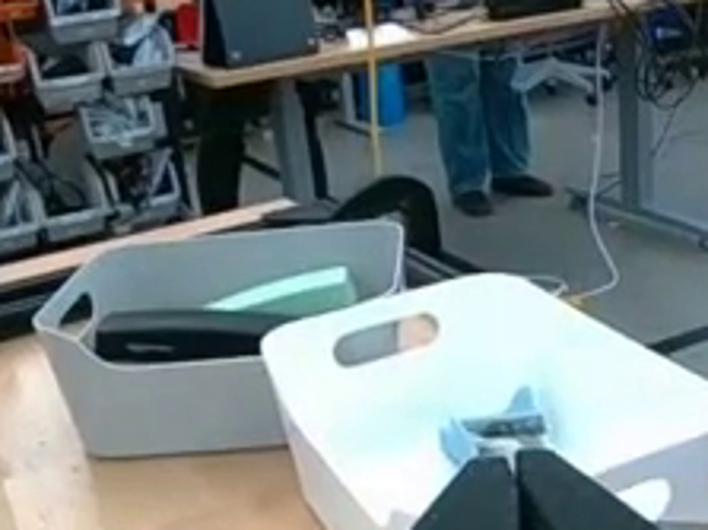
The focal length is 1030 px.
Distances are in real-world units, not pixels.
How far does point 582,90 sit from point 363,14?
2392mm

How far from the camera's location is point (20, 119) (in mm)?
2314

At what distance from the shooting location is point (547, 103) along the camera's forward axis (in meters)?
4.644

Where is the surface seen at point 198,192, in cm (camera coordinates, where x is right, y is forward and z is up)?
(-37.0, 251.8, 17.2)

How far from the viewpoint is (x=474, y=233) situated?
10.965 ft

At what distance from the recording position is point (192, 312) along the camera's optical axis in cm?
59.4

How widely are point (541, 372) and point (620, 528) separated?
1.379 feet

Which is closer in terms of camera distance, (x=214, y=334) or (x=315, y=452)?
(x=315, y=452)

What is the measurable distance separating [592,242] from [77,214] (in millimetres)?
1541

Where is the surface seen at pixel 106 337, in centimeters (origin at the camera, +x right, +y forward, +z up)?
(-13.8, 58.3, -4.2)

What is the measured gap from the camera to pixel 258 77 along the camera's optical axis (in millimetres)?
2303

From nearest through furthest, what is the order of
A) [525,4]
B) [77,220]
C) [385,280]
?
[385,280] → [77,220] → [525,4]

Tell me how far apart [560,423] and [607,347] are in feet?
0.197

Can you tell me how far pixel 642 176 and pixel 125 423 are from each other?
9.366ft

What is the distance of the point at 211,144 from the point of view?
8.146 ft

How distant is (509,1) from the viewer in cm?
269.6

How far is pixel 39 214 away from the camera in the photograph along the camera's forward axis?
7.639 feet

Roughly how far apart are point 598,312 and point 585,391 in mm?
2255

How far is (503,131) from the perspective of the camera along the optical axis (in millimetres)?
3507

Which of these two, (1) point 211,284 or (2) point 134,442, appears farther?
(1) point 211,284

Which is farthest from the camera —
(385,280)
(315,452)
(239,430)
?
(385,280)

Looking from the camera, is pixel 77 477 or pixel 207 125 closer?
pixel 77 477

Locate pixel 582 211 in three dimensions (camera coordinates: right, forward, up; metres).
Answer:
(0.764, 3.414, 0.176)
